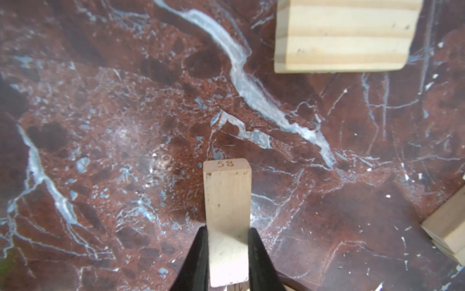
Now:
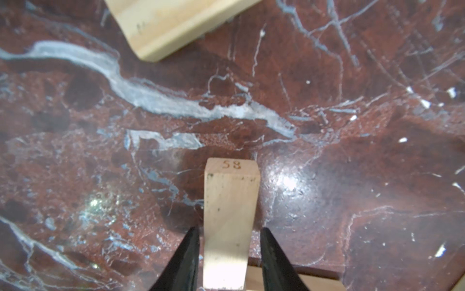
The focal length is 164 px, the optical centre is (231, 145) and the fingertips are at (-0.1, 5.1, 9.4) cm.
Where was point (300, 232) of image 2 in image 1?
[302, 246]
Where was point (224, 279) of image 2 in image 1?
[230, 274]
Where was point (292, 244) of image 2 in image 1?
[291, 254]
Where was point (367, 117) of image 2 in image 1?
[376, 172]
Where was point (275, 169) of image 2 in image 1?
[309, 187]
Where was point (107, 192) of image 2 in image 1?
[167, 155]
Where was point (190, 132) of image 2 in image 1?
[267, 134]
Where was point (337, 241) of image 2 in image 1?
[322, 261]
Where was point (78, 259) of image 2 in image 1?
[85, 214]
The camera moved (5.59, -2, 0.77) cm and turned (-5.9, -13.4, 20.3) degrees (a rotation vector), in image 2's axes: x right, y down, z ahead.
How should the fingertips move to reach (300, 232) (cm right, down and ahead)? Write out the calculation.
Same point in image 1: (302, 246)
Lens distortion: small
Corrected for the turn = (302, 246) rotated by (5.9, 13.4, -20.3) degrees = (381, 198)
Parallax in x = 381 - 300 = 81 px
Pixels from centre = 381 - 231 = 150 px
Depth = (focal length * move right - pixels from centre * move ahead) / parallax = (164 * 5.59 - 150 * 0.77) / 81 = (916.76 - 115.5) / 81 = 801.26 / 81 = 9.9 cm
Right of the camera: about 4.2 cm
Down from the camera: about 4.9 cm
From the fingertips = (right, down, depth) - fingertips = (4.2, 4.9, 9.9) - (-0.1, 5.1, 9.4) = (4.3, -0.2, 0.5) cm
Between the fingers? maybe
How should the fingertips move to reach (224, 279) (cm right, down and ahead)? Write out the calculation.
Same point in image 1: (230, 274)
Lens distortion: small
Corrected for the turn = (230, 274) rotated by (5.9, 13.4, -20.3) degrees = (309, 241)
Parallax in x = 309 - 224 = 85 px
Pixels from centre = 309 - 231 = 78 px
Depth = (focal length * move right - pixels from centre * move ahead) / parallax = (164 * 5.59 - 78 * 0.77) / 85 = (916.76 - 60.06) / 85 = 856.7 / 85 = 10.1 cm
Right of the camera: about -0.5 cm
Down from the camera: about 7.8 cm
From the fingertips = (right, down, depth) - fingertips = (-0.5, 7.8, 10.1) - (-0.1, 5.1, 9.4) = (-0.4, 2.7, 0.7) cm
Between the fingers? no
